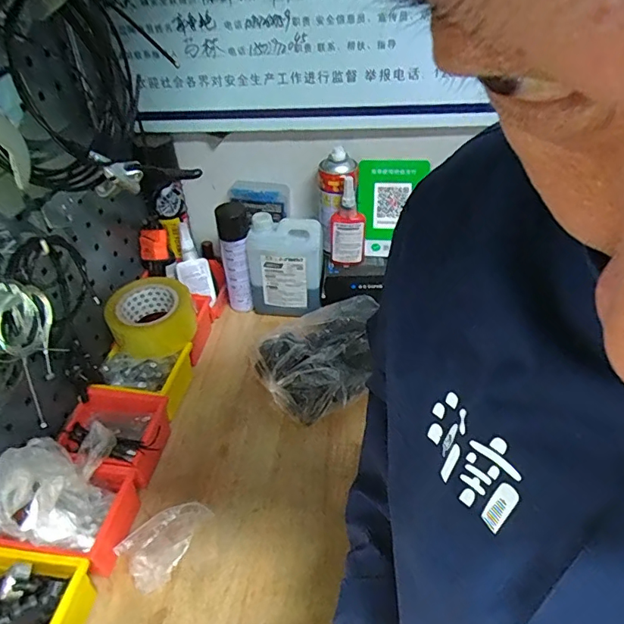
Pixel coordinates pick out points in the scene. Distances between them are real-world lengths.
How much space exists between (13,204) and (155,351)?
0.258 meters

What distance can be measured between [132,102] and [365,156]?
34.0cm

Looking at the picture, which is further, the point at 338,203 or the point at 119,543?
the point at 338,203

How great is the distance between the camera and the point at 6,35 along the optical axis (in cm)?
42.8

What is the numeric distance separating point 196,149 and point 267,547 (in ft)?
1.935

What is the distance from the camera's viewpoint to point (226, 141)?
781 millimetres

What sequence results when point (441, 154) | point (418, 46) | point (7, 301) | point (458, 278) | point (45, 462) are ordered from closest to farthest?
point (458, 278)
point (7, 301)
point (45, 462)
point (418, 46)
point (441, 154)

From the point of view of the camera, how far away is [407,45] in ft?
2.129

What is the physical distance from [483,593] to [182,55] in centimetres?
71.8

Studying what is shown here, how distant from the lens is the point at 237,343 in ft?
2.675

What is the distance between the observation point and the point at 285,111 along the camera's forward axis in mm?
729

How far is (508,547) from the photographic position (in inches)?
8.74

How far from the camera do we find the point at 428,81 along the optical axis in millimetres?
676

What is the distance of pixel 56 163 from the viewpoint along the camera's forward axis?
58.3 cm

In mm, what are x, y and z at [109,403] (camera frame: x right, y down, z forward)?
(-276, 125, 662)

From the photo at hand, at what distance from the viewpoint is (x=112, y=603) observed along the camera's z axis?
0.521 meters

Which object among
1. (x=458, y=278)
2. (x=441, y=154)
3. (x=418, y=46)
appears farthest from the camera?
(x=441, y=154)

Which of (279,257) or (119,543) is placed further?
(279,257)

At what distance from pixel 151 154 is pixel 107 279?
0.668ft

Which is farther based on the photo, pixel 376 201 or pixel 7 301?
pixel 376 201

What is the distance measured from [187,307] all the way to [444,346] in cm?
50.9

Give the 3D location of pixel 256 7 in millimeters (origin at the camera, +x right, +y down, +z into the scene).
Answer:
(-73, -399, 636)

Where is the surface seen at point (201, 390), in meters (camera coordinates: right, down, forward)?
(-0.170, 0.121, 0.748)
